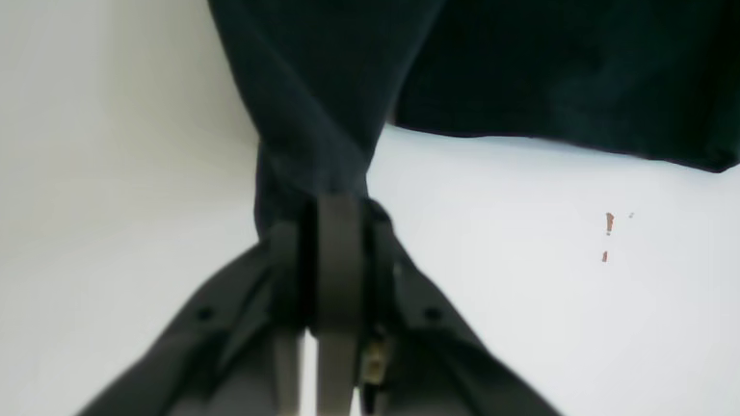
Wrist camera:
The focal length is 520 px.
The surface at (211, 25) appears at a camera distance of 24.6 centimetres.
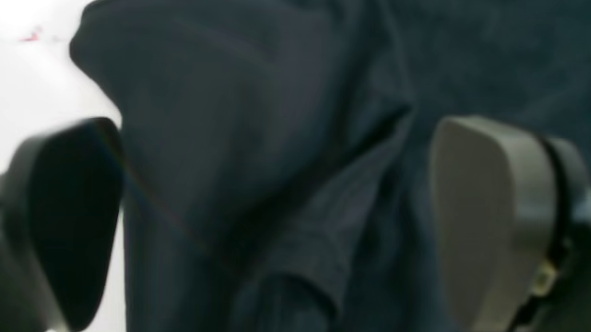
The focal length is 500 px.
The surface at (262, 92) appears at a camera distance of 20.6 centimetres.
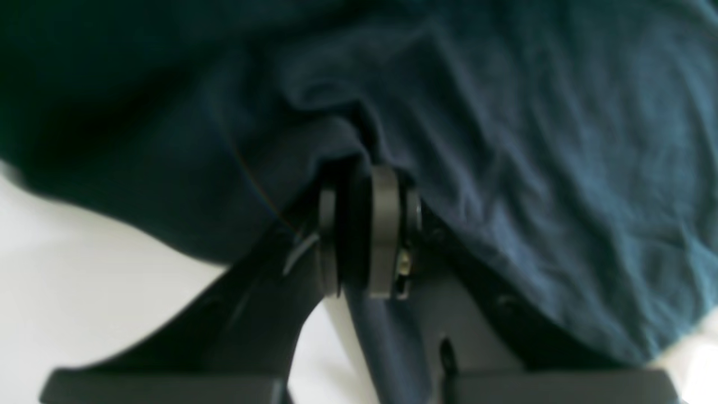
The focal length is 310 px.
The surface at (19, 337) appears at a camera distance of 10.3 centimetres.
